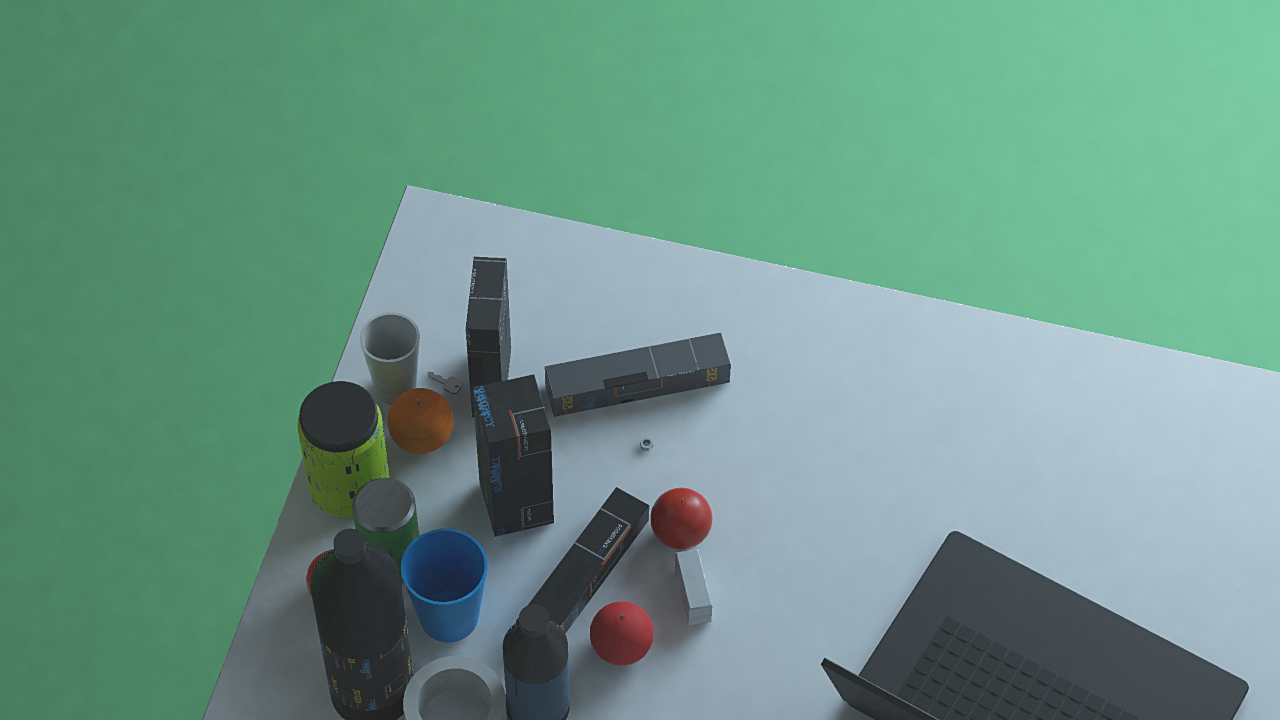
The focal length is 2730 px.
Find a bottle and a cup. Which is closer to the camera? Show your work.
Bottle: at (362, 628), depth ~ 264.3 cm
Cup: at (391, 354), depth ~ 303.9 cm
Comparison: 264.3 < 303.9
Closer to the camera: bottle
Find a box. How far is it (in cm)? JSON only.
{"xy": [592, 558], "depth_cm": 289.9}
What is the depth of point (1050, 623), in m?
2.887
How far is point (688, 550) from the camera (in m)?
2.902
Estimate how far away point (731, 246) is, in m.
4.156
